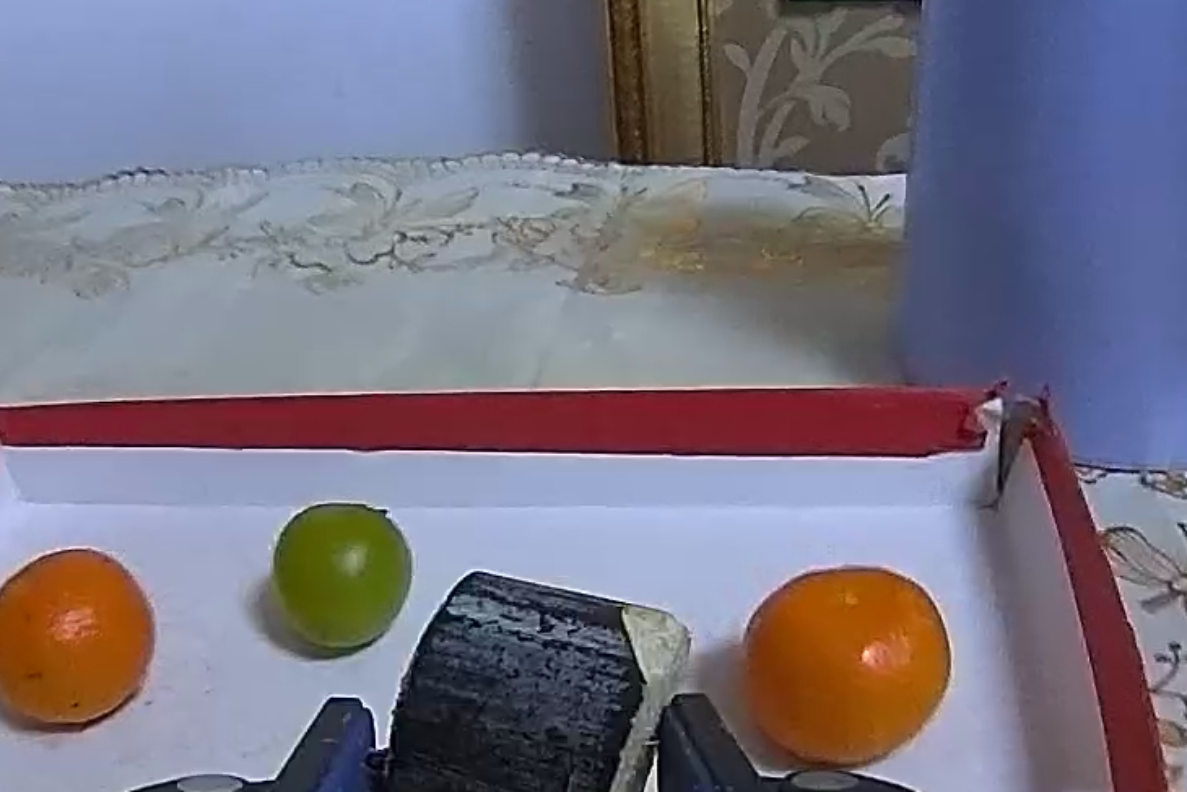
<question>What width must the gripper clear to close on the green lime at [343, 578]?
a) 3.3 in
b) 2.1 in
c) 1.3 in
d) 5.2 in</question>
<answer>c</answer>
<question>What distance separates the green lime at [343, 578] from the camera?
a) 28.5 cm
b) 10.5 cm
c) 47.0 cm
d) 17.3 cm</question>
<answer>a</answer>
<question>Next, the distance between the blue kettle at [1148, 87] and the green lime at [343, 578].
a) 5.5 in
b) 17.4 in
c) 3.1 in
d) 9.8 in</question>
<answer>d</answer>
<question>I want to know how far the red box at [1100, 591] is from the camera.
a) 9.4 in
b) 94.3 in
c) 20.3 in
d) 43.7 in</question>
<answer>a</answer>
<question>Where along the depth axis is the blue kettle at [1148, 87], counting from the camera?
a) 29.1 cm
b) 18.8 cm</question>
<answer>a</answer>
